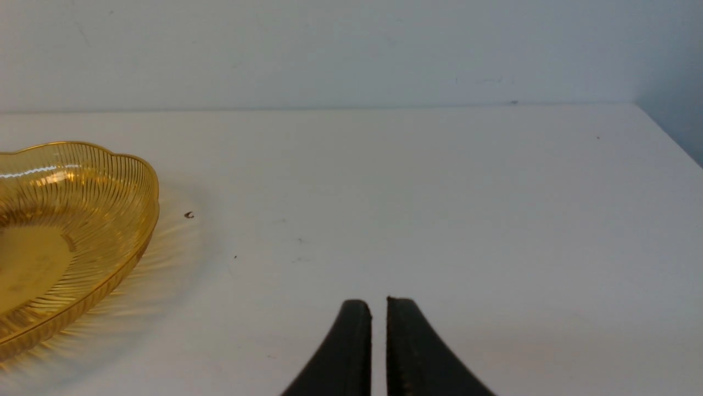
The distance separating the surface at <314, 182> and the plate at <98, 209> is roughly 7 in.
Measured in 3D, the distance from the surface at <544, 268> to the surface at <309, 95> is 13 in.
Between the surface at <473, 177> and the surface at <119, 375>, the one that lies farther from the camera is the surface at <473, 177>.
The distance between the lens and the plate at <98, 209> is 16 in.
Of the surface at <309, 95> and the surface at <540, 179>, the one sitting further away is the surface at <309, 95>.
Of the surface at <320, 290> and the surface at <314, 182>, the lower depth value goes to the surface at <320, 290>.
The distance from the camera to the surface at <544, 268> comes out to 14 in.
